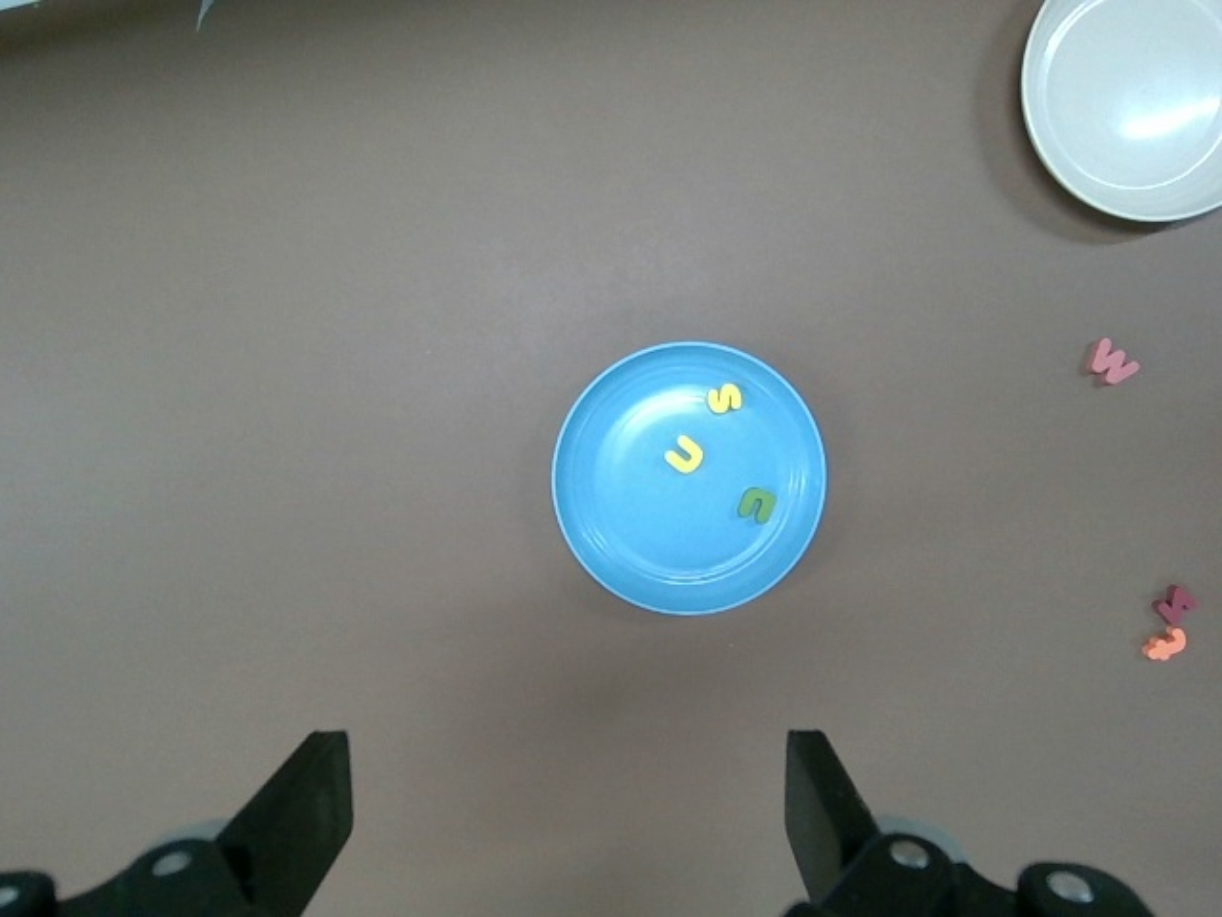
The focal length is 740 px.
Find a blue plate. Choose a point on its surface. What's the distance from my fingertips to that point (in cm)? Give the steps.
Where the fingertips would meet: at (570, 746), depth ~ 16.4 cm
Blue plate: at (690, 526), depth ~ 55.0 cm
Ahead = object depth - fingertip depth = 55.0 - 16.4 = 38.6 cm
Right of the fingertips ~ 6.5 cm
Down from the fingertips ~ -1.8 cm
Distance = sqrt(ahead**2 + right**2 + down**2) = sqrt(38.6**2 + 6.5**2 + (-1.8)**2) = 39.2 cm
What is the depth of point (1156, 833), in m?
0.576
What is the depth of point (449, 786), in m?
0.573
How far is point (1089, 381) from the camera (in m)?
0.548
